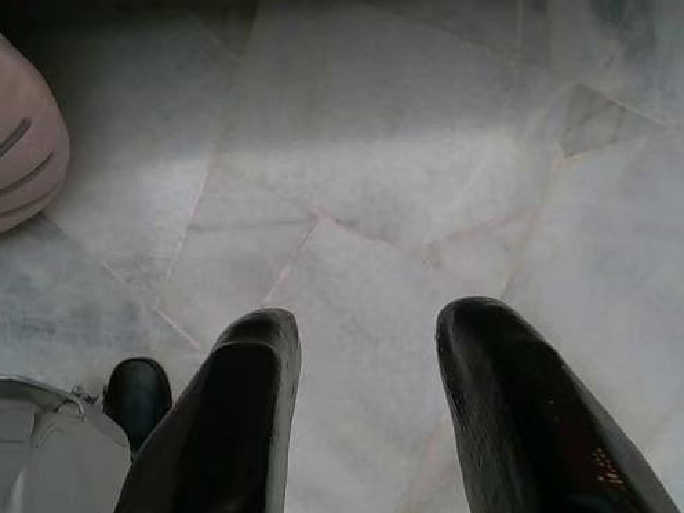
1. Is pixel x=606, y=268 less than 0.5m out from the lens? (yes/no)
no
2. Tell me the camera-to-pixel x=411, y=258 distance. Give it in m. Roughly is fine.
0.67m from the camera.
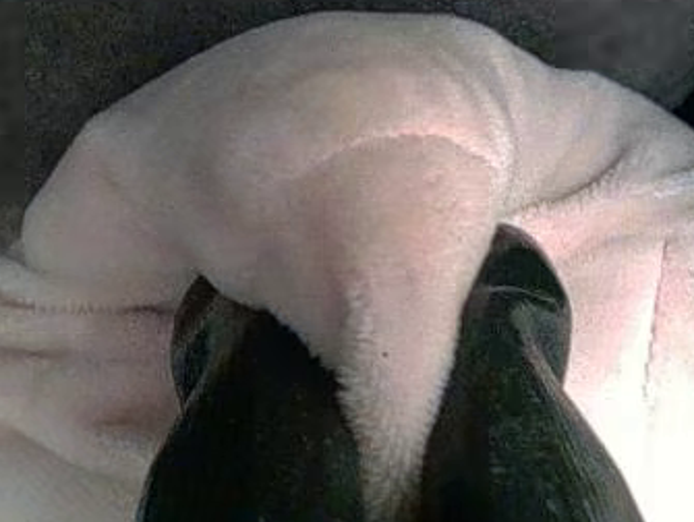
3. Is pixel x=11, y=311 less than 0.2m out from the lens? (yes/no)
yes
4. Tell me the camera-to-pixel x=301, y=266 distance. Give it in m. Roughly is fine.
0.06m from the camera.
